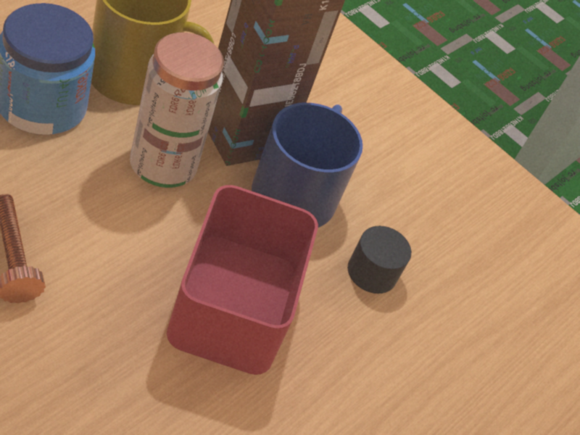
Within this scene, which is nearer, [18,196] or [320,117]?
[18,196]

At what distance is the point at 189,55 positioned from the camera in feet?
2.907

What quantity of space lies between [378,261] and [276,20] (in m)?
0.237

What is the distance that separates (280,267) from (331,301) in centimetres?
5.7

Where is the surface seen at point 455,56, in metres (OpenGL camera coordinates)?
(0.378, 0.368, -2.322)

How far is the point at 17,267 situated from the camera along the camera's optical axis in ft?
2.745

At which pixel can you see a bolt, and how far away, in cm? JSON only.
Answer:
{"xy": [18, 274], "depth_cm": 83.3}

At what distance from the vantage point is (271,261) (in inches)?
37.53

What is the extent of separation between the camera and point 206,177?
1002 mm

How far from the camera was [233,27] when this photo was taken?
0.940m

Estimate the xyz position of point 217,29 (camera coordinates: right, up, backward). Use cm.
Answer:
(-8.1, 21.2, -114.4)

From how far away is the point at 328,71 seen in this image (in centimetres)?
114.7

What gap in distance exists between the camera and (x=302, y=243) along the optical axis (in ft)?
3.045

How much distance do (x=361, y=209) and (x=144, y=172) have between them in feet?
0.730

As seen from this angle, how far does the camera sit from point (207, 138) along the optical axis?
1.035m

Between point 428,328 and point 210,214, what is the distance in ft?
0.767

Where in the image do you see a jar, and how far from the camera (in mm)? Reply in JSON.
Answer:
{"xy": [176, 109], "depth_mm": 892}

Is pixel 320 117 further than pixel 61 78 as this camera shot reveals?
Yes
